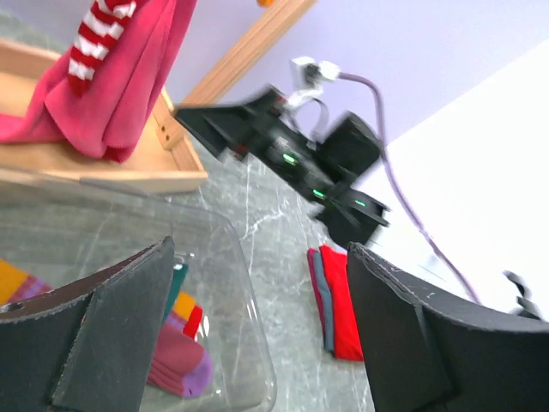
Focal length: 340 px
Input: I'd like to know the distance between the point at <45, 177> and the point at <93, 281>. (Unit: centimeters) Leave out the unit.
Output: 38.7
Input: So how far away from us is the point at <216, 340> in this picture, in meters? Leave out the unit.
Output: 0.547
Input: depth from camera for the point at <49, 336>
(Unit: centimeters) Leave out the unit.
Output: 6.7
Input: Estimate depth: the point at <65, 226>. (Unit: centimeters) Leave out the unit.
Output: 45.6
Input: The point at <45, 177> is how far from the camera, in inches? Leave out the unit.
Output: 16.0
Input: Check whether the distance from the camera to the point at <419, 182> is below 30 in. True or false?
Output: False.
